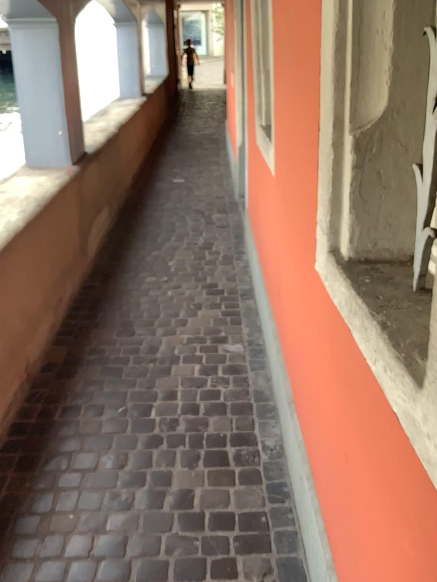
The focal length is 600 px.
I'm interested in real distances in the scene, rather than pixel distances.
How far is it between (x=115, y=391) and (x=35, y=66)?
6.99 feet

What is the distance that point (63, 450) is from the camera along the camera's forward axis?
89.3 inches

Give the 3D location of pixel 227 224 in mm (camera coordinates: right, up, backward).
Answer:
(67, 512, -4630)

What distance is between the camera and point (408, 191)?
4.22 feet

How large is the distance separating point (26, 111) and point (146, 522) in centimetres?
274

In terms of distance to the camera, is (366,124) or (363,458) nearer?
(363,458)

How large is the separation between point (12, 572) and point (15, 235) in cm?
137

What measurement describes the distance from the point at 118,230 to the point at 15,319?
2.09 m

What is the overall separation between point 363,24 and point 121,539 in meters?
1.59

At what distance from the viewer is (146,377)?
8.85 ft

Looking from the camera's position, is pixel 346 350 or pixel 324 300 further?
pixel 324 300

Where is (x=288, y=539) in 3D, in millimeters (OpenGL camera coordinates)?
(211, -748, -1846)

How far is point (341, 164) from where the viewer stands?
1.29 meters

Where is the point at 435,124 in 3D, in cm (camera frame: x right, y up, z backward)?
(39, 30, -108)

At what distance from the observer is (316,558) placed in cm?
161

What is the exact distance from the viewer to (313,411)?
1.70m

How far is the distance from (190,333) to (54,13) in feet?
6.56

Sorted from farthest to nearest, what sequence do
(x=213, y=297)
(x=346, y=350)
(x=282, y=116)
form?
(x=213, y=297), (x=282, y=116), (x=346, y=350)

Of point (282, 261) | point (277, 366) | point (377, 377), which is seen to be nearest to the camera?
point (377, 377)

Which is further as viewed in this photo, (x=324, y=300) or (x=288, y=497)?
(x=288, y=497)

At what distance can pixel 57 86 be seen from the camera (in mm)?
3596

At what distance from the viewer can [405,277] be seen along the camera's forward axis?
123 centimetres

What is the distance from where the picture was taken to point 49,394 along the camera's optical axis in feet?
8.52
